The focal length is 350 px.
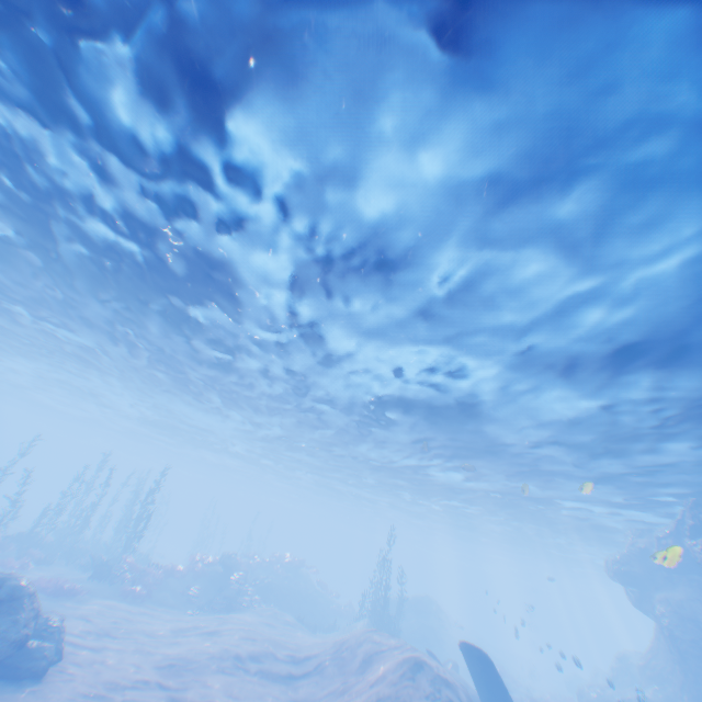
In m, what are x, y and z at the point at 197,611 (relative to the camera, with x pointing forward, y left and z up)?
(22.77, 9.92, -16.90)

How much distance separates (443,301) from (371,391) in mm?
7766

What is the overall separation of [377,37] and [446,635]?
4298 cm

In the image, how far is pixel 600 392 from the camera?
12.4 metres

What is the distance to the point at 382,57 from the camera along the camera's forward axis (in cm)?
595

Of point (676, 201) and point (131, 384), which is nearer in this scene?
point (676, 201)

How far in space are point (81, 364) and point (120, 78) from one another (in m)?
26.1

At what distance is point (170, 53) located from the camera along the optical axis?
6758 mm

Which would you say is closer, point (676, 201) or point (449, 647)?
point (676, 201)

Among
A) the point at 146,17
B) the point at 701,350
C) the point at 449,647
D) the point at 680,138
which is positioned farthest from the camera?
the point at 449,647

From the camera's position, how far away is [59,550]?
90.9 feet

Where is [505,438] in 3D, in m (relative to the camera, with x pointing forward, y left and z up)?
(17.84, -7.83, -4.43)

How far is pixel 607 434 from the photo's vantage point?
1483 centimetres

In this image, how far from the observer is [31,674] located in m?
10.8

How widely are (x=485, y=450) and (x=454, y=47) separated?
1877cm

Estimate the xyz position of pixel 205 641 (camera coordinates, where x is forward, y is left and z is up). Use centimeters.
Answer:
(1647, 682, -1361)

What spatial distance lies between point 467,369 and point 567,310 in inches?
174

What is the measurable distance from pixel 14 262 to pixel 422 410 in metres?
20.0

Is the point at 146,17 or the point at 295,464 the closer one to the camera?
the point at 146,17

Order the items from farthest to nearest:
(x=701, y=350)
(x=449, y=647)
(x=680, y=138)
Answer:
(x=449, y=647), (x=701, y=350), (x=680, y=138)

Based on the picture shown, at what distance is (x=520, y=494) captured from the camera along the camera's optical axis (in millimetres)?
25453

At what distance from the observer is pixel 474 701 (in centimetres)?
1717

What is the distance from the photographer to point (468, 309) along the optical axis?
1060cm
